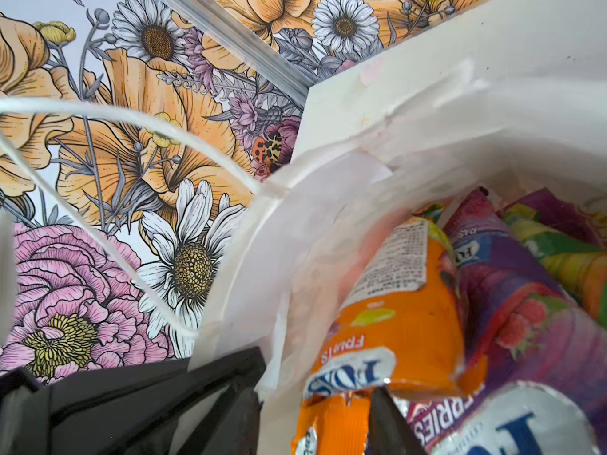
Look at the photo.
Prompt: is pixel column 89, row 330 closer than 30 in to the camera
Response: Yes

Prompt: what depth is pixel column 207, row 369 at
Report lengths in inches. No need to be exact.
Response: About 5 in

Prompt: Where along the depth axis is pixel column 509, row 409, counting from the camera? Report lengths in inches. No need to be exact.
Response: About 4 in

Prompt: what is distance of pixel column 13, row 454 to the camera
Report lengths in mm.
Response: About 100 mm

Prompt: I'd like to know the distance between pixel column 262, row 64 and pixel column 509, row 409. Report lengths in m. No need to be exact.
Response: About 0.71 m

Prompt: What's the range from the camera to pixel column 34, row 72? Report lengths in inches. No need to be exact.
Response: About 18 in

